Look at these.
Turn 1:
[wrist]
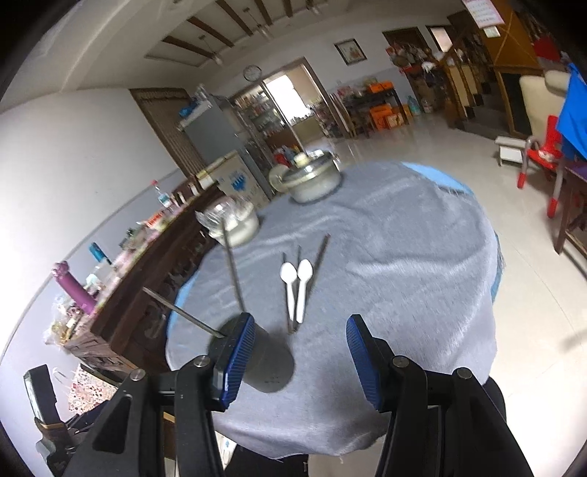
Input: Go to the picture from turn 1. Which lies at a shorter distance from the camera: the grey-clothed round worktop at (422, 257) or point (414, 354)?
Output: Point (414, 354).
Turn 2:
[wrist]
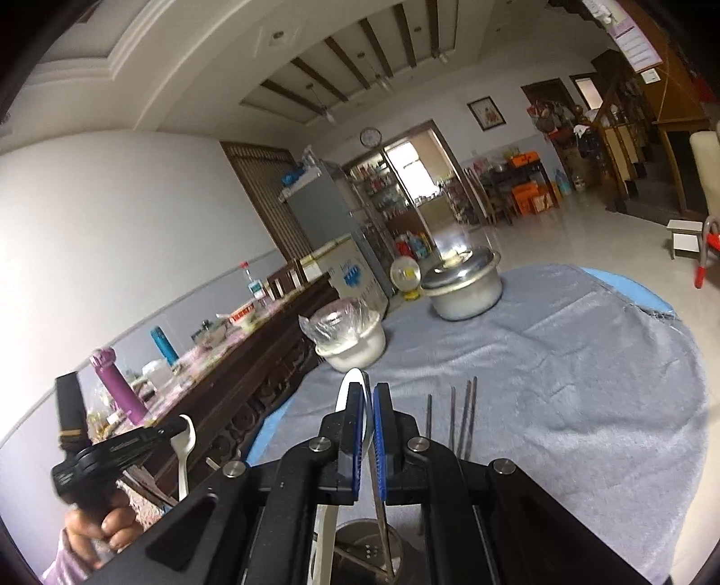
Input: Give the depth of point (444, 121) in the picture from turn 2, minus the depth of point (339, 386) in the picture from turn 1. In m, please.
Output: 3.355 m.
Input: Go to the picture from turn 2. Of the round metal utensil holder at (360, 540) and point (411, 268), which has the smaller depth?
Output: The round metal utensil holder at (360, 540).
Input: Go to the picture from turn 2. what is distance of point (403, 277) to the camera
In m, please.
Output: About 2.773 m.
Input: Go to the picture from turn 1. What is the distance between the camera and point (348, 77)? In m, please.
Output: About 3.376 m.
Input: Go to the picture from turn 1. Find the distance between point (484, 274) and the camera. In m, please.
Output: About 0.238 m.
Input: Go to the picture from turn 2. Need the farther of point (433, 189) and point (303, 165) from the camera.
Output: Point (433, 189).
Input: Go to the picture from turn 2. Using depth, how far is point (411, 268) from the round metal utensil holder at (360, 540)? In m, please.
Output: About 2.716 m.
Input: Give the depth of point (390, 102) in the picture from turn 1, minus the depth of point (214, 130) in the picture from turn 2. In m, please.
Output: 1.105 m.
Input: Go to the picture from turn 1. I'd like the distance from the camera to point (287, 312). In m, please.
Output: About 0.393 m.
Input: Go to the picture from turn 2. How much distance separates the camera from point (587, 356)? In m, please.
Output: About 0.301 m.
